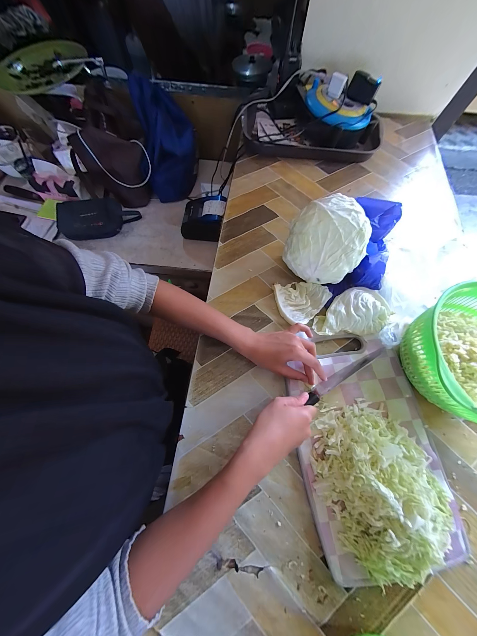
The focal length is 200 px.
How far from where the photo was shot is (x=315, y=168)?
21.87 inches

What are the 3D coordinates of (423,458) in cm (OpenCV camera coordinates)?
(26.8, 20.4, 29.5)

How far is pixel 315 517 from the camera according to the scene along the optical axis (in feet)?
0.976

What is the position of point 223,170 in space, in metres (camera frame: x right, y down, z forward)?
(-0.053, -0.531, 0.733)

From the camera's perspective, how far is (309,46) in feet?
1.682

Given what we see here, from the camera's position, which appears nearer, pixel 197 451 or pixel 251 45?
pixel 197 451

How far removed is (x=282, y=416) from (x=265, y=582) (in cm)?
22.7

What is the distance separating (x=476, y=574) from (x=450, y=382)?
0.959 ft

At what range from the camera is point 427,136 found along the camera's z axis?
0.632 metres

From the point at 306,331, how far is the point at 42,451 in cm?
34.8

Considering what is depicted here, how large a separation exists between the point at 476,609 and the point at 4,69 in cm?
155.5

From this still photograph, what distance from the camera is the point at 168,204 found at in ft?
2.378

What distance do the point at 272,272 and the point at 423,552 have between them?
45.4 cm

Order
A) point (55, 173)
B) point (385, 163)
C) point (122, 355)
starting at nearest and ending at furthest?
1. point (122, 355)
2. point (385, 163)
3. point (55, 173)

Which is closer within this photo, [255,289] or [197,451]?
[197,451]

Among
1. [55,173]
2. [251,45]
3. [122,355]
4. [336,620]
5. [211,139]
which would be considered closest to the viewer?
[122,355]

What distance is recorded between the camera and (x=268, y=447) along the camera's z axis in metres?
0.253

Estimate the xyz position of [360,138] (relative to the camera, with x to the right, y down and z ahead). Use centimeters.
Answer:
(34.1, -50.2, 56.8)

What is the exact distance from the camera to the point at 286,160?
55.6cm

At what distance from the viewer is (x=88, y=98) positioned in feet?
1.961

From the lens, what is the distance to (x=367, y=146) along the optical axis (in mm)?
578

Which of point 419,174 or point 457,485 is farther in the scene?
point 419,174

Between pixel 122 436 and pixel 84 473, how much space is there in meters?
0.040
